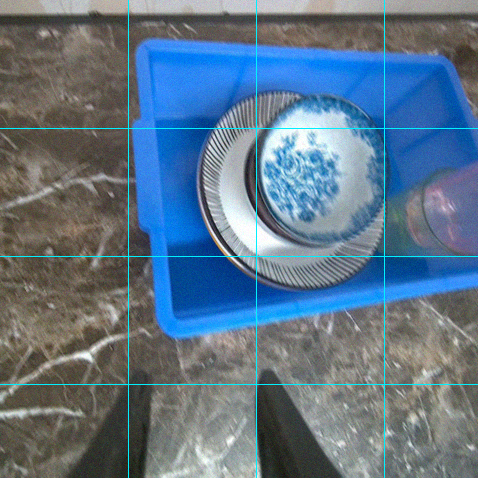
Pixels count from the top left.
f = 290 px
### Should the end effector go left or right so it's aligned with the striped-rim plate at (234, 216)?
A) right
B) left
A

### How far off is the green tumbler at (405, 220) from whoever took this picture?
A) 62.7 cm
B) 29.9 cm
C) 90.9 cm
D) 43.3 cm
B

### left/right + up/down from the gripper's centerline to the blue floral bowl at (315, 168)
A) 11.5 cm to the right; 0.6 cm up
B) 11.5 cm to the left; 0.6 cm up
A

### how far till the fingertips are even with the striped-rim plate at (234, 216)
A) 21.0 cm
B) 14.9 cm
A

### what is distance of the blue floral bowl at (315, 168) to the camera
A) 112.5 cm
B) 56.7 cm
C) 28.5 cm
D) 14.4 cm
C

